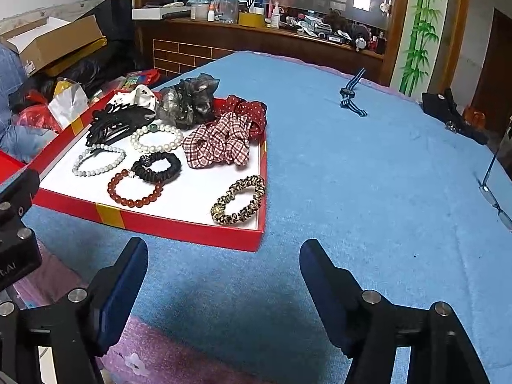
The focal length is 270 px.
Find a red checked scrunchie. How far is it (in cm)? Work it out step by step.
Pixel: (222, 143)
Opposite edges: (182, 142), (248, 138)
Apparent size = √((248 − 182)² + (142 − 138)²) = 66 px
Actual size ≈ 7.8 cm
Depth = focal length × actual size / apparent size = 270 × 7.8 / 66 = 31.9 cm
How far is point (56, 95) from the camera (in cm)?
79.4
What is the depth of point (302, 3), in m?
0.969
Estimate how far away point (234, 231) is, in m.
0.222
